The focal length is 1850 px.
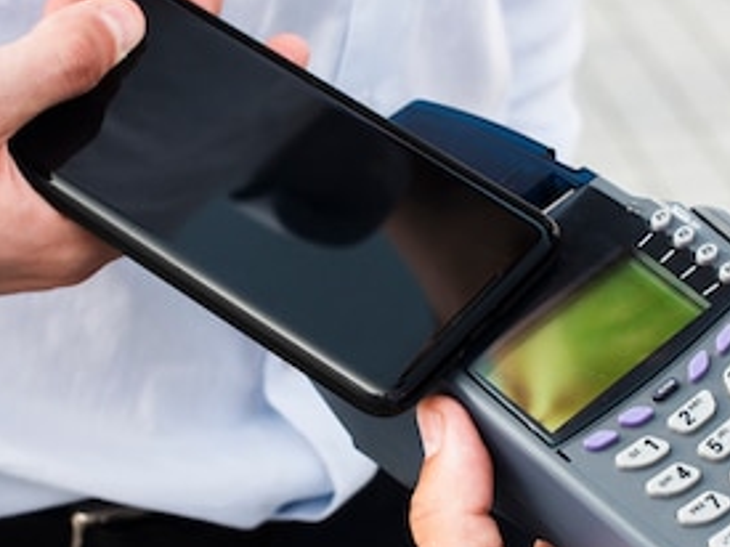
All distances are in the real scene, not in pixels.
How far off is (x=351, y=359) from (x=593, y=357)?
0.09 m

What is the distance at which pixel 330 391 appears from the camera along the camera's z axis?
0.68 m

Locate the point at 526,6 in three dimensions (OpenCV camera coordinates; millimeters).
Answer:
(81, -133, 935)

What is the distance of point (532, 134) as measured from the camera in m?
0.95

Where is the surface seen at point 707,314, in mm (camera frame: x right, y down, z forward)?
(129, 16, 698)

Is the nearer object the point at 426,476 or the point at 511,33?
the point at 426,476

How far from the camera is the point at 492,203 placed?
709 mm

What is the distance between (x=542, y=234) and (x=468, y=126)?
71 millimetres

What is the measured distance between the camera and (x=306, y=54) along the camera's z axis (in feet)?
2.46

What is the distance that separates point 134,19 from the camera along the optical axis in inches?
26.9

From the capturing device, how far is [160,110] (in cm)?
71

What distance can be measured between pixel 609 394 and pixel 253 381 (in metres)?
0.20

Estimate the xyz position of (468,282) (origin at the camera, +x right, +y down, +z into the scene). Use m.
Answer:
(0.04, 0.00, 0.69)

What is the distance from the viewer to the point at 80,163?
683 mm

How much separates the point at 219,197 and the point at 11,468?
15 cm

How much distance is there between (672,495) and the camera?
2.10 ft

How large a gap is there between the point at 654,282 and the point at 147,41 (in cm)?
21

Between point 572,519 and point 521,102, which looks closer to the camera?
point 572,519

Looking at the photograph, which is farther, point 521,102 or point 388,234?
point 521,102

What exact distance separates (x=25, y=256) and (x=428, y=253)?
0.15 metres

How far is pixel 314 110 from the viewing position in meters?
0.72
